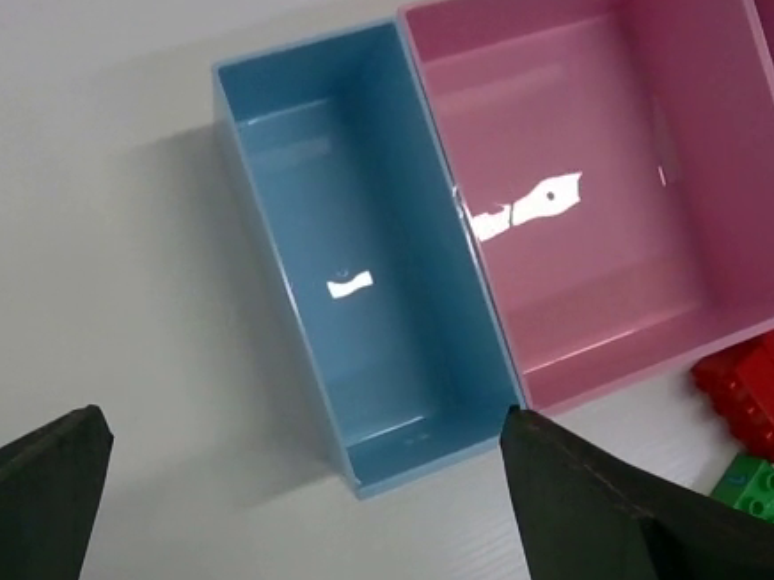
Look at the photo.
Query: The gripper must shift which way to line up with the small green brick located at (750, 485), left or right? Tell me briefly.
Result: Confirmed: right.
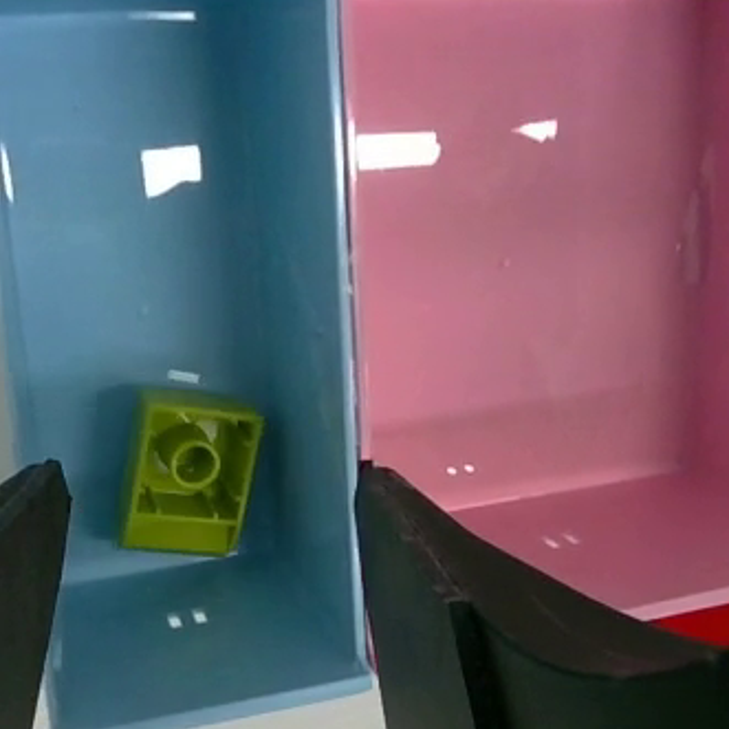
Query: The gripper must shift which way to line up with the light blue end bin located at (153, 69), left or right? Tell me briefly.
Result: Confirmed: left.
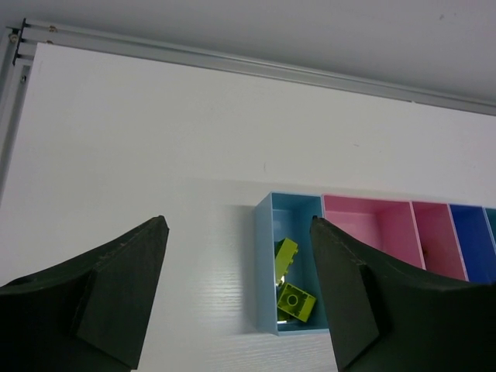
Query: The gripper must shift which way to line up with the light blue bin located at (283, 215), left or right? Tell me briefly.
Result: Confirmed: right.
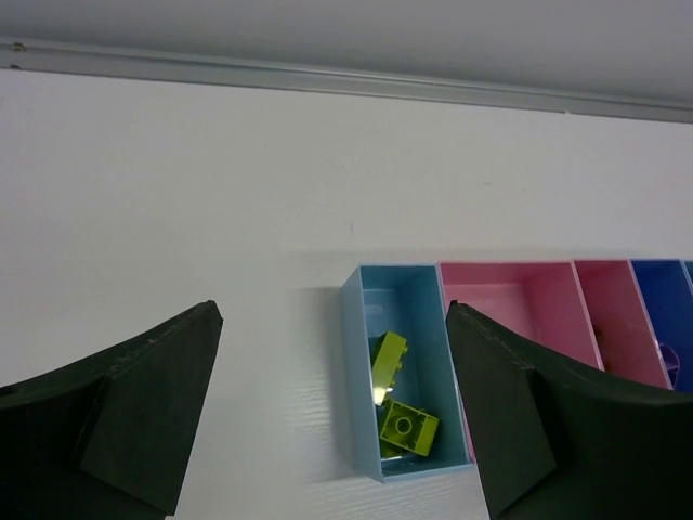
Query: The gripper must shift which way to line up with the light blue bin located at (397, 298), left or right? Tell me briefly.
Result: Confirmed: right.
